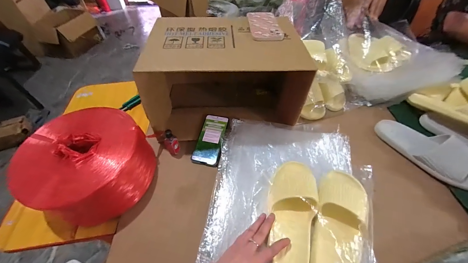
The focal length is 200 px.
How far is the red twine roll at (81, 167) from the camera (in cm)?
48.6
